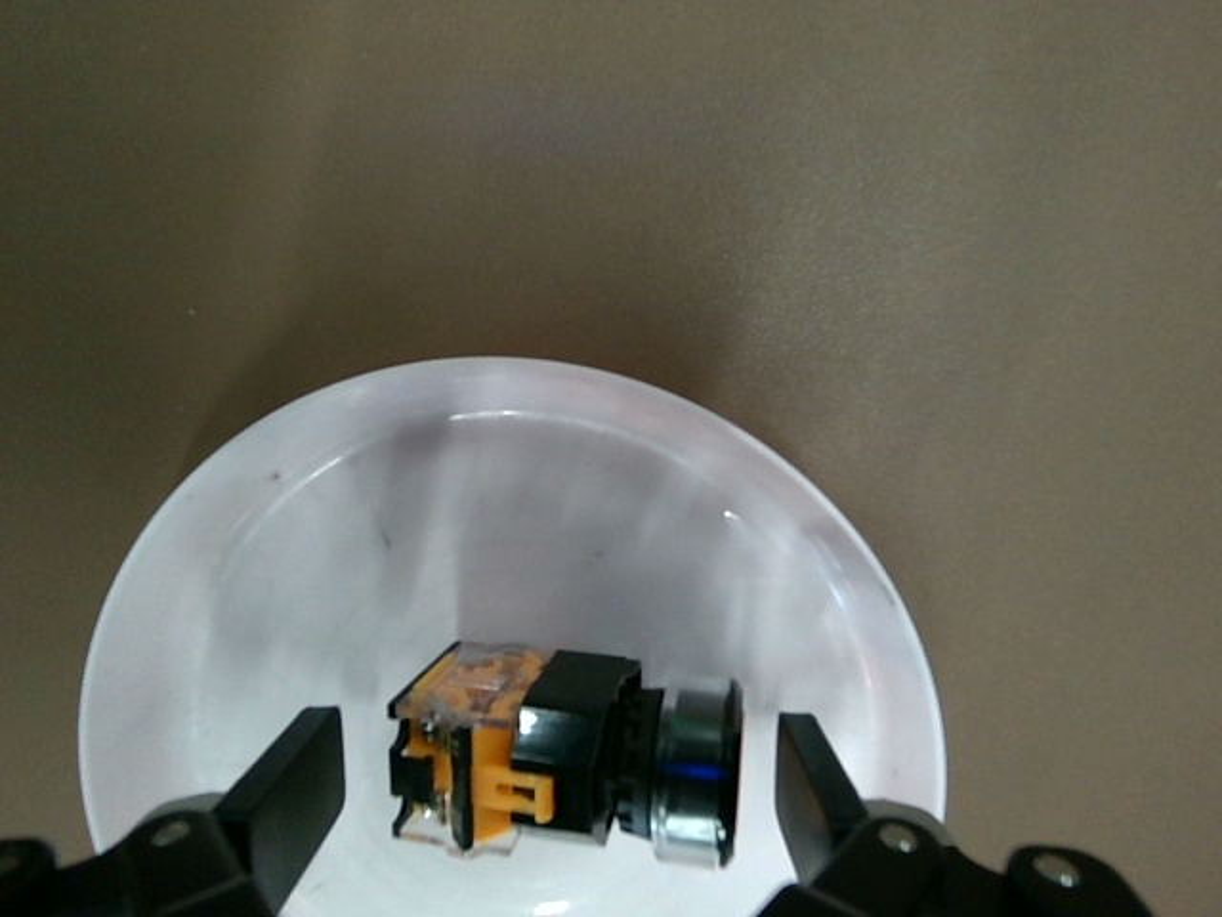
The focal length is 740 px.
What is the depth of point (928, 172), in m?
0.15
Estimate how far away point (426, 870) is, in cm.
18.0
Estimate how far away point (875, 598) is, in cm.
15.4
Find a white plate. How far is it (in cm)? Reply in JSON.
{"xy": [426, 505], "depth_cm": 16.4}
